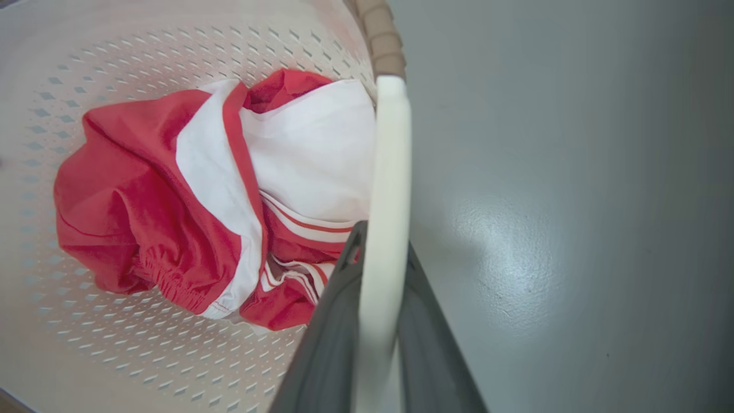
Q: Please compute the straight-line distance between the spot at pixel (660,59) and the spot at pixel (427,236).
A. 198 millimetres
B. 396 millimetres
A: A
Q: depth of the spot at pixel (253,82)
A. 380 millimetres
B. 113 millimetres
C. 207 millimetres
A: C
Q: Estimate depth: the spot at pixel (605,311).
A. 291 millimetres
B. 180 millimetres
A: B
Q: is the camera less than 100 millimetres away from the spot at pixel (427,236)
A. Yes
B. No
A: B
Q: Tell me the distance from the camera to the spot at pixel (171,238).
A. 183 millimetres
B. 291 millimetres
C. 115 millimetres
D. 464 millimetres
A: A
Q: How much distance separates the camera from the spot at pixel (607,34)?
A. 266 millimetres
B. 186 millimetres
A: B
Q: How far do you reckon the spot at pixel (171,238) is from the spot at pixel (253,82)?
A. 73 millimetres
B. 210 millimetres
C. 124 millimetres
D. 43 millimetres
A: C
